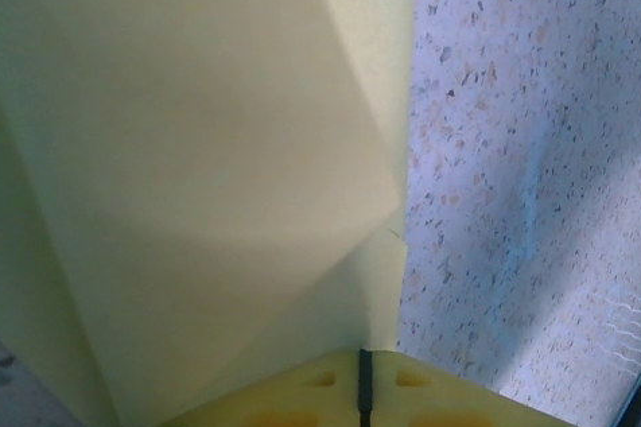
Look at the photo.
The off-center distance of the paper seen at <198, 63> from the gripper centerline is 0.019 m to the left.
